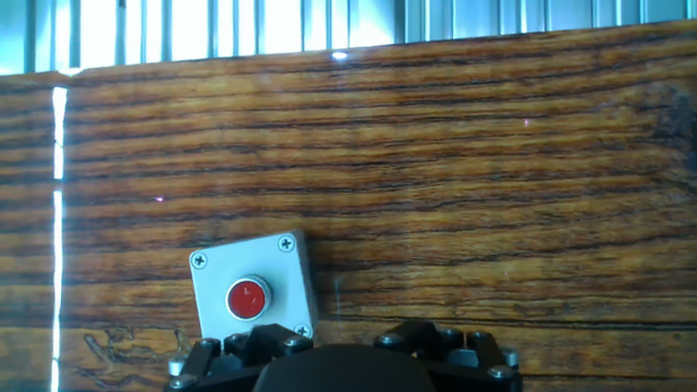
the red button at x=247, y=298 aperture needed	24 millimetres.
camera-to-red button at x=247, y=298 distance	306 millimetres.
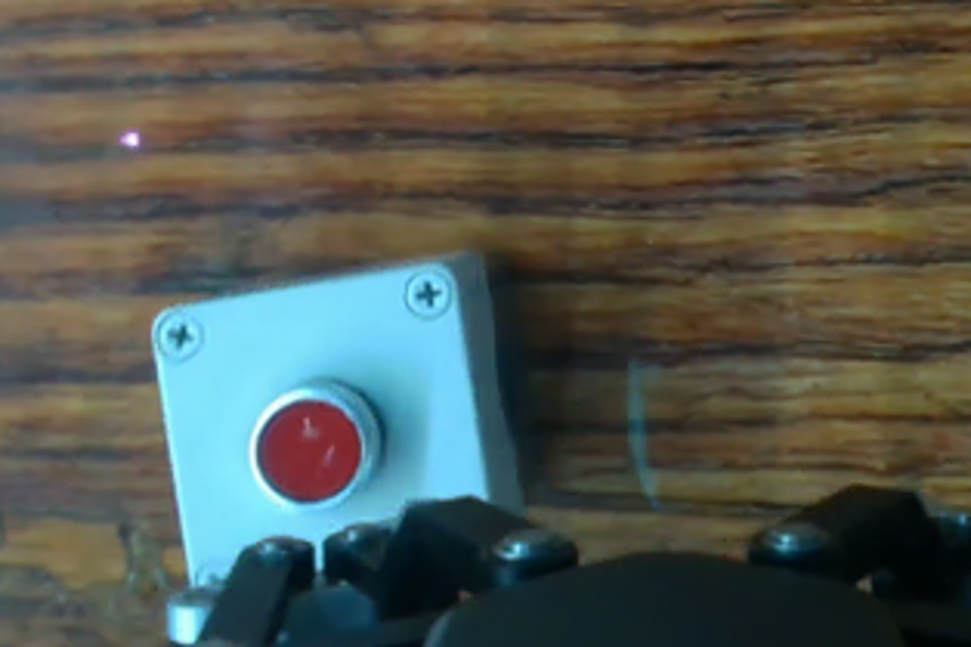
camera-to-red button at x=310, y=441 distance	309 millimetres.
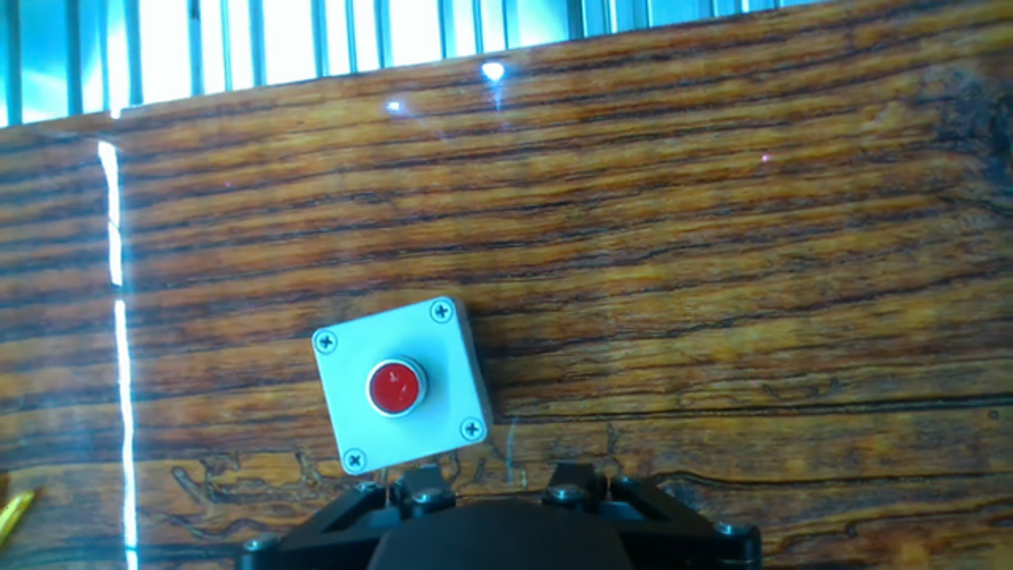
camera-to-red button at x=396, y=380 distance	329 millimetres.
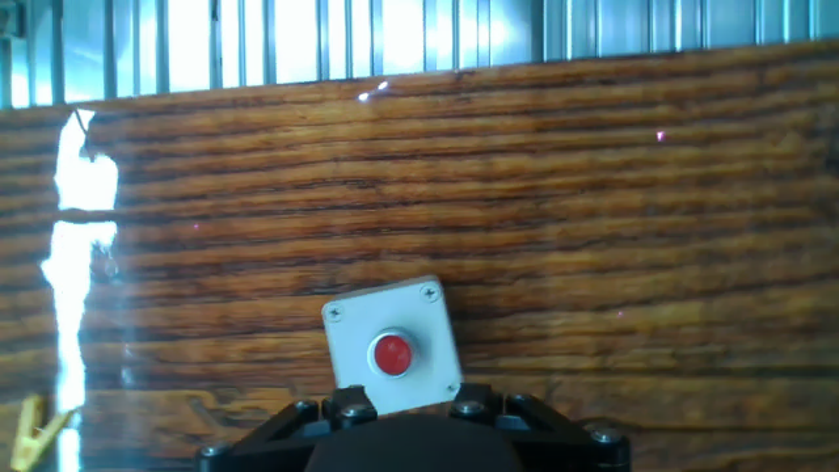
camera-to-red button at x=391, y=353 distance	336 millimetres.
